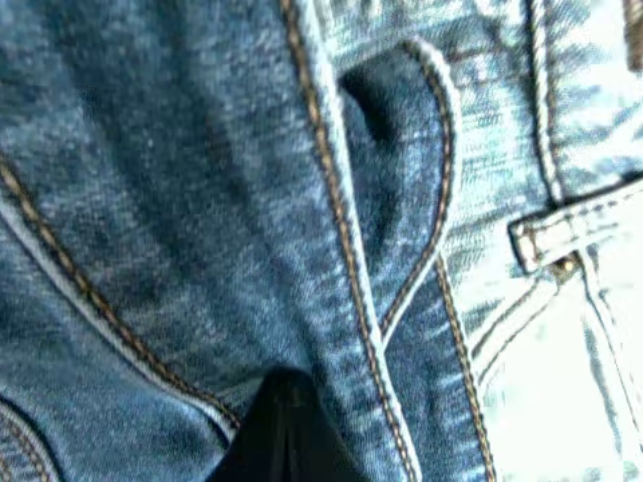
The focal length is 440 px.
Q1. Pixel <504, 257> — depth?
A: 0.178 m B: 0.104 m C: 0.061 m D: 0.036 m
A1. B: 0.104 m

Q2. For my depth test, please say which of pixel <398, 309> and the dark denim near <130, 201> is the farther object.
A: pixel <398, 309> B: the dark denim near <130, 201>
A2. A: pixel <398, 309>

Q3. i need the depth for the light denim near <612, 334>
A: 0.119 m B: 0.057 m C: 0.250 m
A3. A: 0.119 m

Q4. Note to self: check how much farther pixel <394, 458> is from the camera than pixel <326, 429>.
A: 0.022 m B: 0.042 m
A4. B: 0.042 m

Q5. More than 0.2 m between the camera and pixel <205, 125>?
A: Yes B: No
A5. B: No

